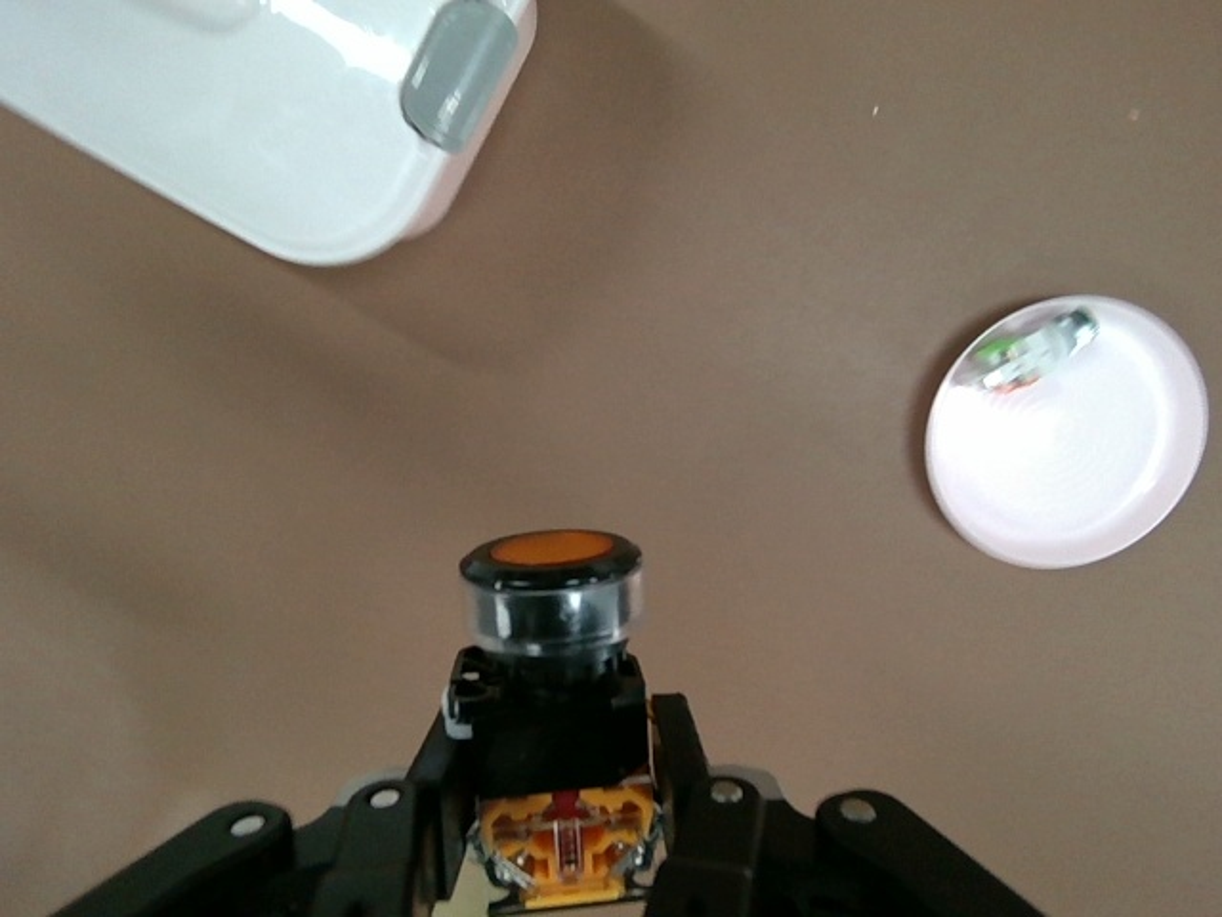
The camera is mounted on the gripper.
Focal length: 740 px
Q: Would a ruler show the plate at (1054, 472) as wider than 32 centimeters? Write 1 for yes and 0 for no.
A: 0
